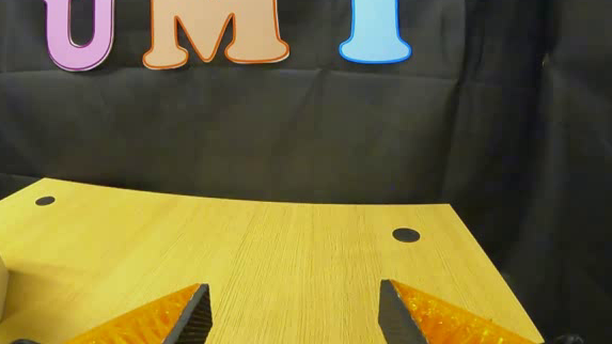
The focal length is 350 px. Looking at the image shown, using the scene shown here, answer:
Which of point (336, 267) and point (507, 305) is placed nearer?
point (507, 305)

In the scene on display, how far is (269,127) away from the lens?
0.764 m

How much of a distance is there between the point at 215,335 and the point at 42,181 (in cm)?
78.4

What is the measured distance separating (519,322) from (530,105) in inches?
23.59

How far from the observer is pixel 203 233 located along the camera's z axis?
611 mm

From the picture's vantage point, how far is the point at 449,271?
20.18 inches

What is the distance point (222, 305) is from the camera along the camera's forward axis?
1.403 ft

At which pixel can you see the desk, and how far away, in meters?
(297, 259), 0.549 meters

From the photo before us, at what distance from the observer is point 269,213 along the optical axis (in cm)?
70.7

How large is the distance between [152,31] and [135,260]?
575 mm

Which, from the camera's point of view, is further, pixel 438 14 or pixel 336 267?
pixel 438 14

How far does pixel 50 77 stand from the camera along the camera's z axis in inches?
28.37

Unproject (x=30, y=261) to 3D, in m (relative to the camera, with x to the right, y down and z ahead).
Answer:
(-0.465, 0.178, 0.443)

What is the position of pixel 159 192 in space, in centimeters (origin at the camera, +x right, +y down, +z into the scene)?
(-36.6, 6.0, 83.3)

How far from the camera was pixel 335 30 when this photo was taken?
69.0cm

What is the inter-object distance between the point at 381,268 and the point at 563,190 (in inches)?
20.67

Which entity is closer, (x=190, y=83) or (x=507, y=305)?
(x=507, y=305)

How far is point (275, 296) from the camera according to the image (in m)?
0.453
